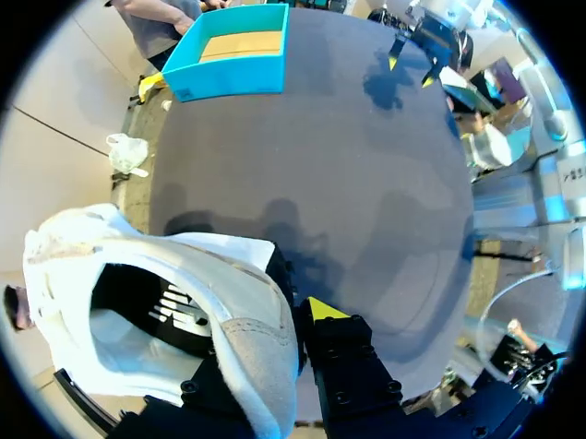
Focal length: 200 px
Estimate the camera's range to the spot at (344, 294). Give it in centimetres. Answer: 41.4 cm
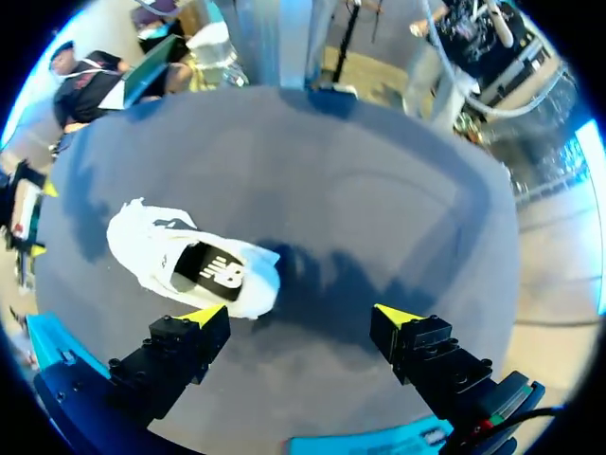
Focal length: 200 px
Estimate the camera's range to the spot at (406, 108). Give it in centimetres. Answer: 110.9 cm
